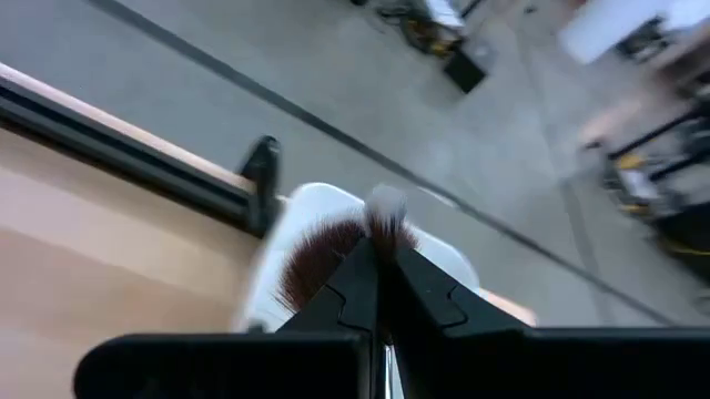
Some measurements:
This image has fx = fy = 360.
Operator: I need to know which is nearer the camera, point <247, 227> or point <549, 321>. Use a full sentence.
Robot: Of point <247, 227> and point <549, 321>, nearest the camera position is point <247, 227>.
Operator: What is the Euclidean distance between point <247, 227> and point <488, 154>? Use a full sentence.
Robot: The straight-line distance between point <247, 227> and point <488, 154> is 2.44 m.
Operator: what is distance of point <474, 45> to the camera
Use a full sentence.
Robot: The camera is separated from point <474, 45> by 2.73 m.
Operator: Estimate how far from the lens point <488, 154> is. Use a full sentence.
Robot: From where the picture was taken, point <488, 154> is about 2.46 m away.
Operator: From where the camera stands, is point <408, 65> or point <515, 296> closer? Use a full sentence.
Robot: Between point <408, 65> and point <515, 296>, the one more in the foreground is point <515, 296>.
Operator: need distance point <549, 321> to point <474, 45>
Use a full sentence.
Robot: The actual distance between point <549, 321> and point <474, 45> is close to 1.99 m.
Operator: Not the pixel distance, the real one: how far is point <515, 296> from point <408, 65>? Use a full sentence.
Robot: The straight-line distance between point <515, 296> and point <408, 65> is 1.60 m.
